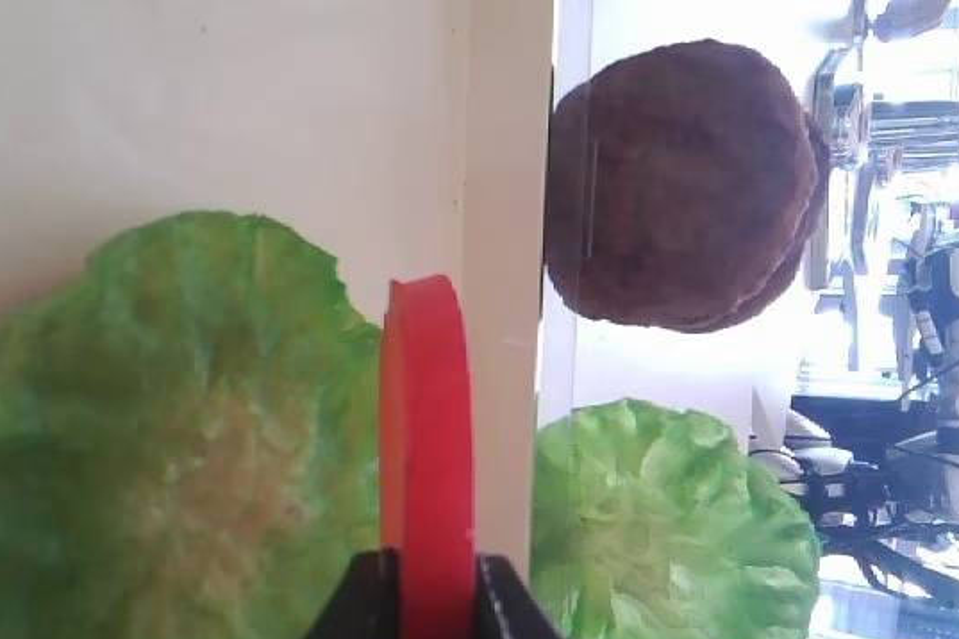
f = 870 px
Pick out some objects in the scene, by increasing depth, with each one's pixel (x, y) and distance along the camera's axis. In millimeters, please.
- brown burger patty: [683, 179], 272 mm
- brown burger patty: [786, 272], 279 mm

